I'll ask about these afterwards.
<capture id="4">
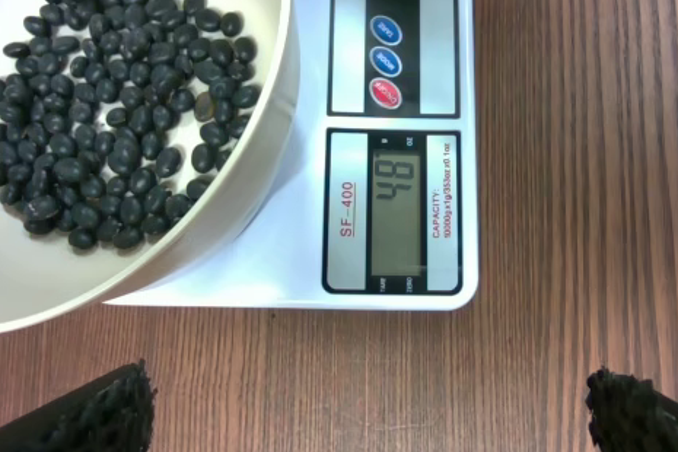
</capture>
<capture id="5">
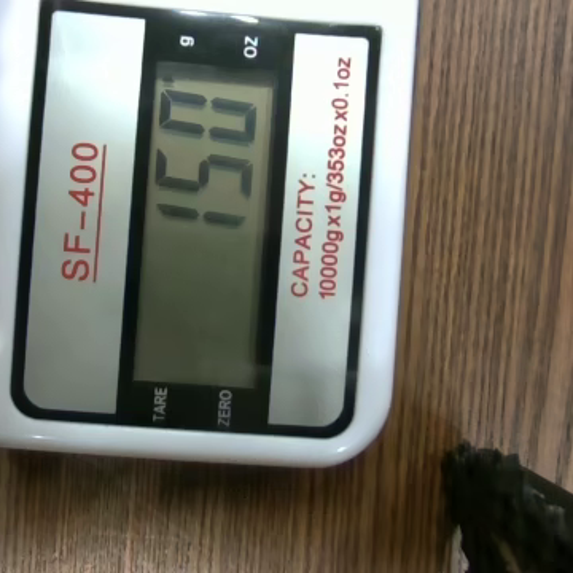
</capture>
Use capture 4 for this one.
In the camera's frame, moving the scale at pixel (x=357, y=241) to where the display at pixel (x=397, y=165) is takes 0.6 in right, 1.2 in up and 0.2 in forward.
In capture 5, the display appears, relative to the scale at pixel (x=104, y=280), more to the right.
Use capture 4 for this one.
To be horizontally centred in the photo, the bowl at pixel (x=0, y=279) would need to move right.
